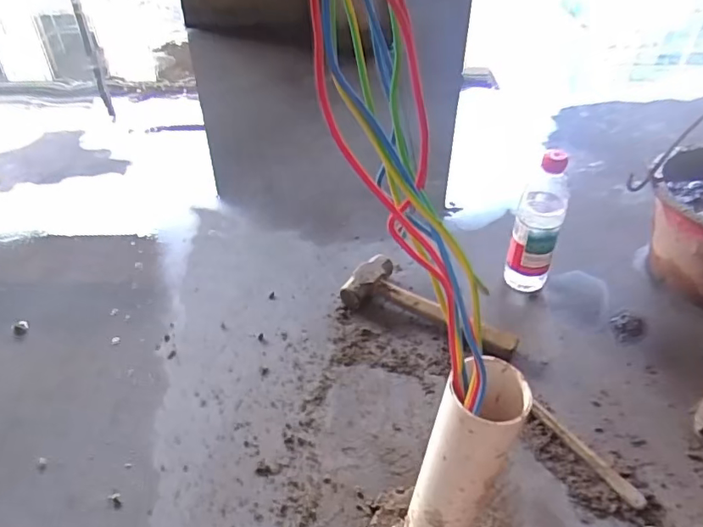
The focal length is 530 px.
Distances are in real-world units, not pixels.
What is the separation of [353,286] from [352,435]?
0.227 m

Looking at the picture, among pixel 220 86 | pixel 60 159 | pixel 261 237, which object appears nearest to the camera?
pixel 261 237

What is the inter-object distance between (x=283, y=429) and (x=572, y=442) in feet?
1.117

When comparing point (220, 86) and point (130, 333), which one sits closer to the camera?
point (130, 333)

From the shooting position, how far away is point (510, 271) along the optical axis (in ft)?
2.747

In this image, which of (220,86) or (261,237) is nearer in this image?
(261,237)

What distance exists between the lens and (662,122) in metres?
1.229

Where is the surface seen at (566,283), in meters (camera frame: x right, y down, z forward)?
(0.336, 0.032, 0.843)

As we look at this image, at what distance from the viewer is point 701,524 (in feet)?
1.862

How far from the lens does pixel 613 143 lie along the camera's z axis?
3.887ft

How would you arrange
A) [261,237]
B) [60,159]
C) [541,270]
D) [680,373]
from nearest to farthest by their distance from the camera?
[680,373], [541,270], [261,237], [60,159]

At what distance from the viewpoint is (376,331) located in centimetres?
76.2

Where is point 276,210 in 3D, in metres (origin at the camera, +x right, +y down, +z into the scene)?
(-0.149, -0.103, 1.024)

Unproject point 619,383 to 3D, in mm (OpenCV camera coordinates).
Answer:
(344, 154, 698)

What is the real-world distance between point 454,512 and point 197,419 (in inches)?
14.92

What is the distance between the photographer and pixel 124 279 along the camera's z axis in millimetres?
854

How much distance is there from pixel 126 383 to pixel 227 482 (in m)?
0.215

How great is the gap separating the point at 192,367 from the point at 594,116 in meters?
1.079

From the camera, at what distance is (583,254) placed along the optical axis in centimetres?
90.0

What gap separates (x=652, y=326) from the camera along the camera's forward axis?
77.8cm

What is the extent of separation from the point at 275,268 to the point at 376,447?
35.8 cm

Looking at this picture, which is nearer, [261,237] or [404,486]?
[404,486]

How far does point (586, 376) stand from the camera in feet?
2.313
